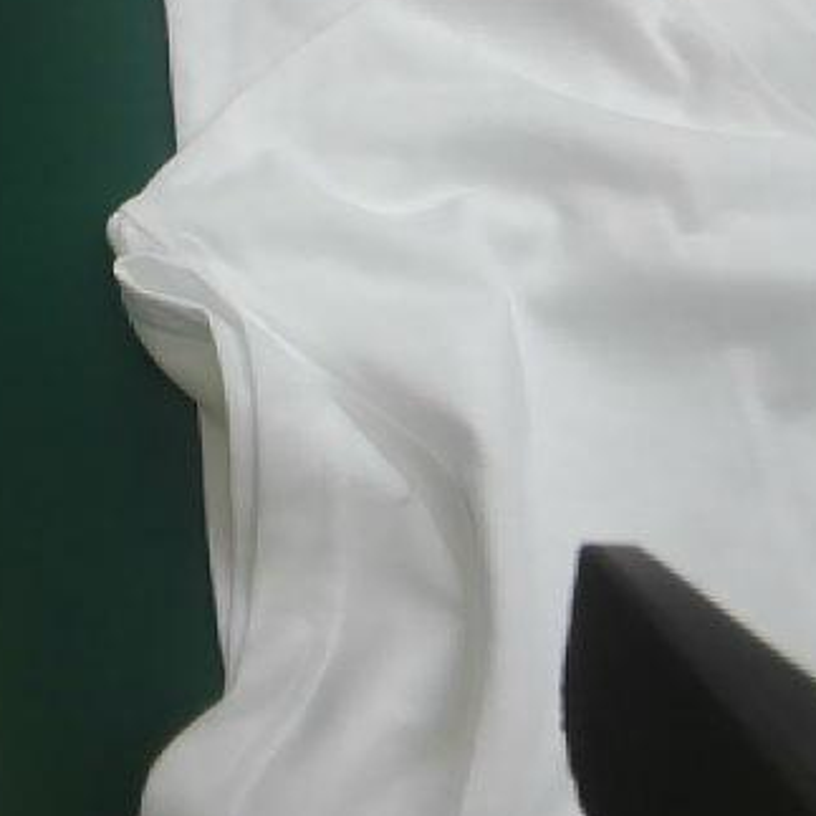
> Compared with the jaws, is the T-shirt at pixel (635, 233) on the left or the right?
For the T-shirt at pixel (635, 233), it's right.
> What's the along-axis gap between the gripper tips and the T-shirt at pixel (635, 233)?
Approximately 20.6 centimetres.
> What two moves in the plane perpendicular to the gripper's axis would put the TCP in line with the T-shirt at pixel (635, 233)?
You'd move 10.3 centimetres right and 2.5 centimetres down.
